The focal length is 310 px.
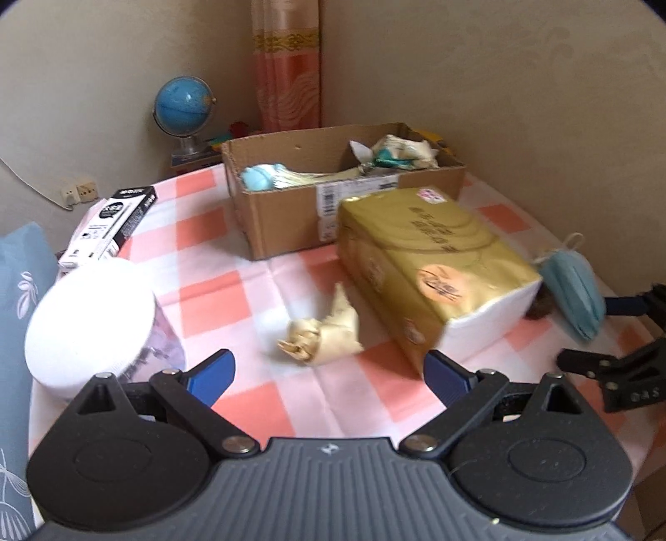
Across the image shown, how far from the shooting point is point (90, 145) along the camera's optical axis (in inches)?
34.02

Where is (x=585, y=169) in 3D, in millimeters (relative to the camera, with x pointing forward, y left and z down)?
(255, -303, -131)

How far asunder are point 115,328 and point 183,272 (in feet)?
0.451

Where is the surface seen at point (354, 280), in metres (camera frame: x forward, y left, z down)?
(0.254, -0.020, 0.001)

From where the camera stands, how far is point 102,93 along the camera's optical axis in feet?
2.506

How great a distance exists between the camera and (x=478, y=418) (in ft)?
0.225

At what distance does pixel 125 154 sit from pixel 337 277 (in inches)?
46.94

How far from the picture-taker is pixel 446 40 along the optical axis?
1.187 feet

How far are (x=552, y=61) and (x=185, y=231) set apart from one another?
1.599 ft

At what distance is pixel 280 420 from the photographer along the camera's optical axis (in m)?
0.175

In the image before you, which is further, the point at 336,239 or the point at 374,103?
the point at 374,103

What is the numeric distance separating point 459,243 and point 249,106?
47.01 inches

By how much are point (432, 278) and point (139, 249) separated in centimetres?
29.9

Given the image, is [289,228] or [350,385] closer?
[350,385]

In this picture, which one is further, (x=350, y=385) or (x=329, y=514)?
(x=350, y=385)

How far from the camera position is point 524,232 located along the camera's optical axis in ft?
1.047

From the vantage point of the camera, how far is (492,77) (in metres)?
0.325

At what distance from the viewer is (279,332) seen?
22.3cm

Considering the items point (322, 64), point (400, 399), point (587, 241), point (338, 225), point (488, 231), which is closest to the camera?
point (400, 399)

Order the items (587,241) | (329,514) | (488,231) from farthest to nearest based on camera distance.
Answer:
(587,241) > (488,231) > (329,514)

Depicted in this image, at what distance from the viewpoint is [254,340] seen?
217mm

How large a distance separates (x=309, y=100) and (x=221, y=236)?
691mm

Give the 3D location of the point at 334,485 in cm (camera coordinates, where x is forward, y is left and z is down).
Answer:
(4.7, -0.1, 3.7)
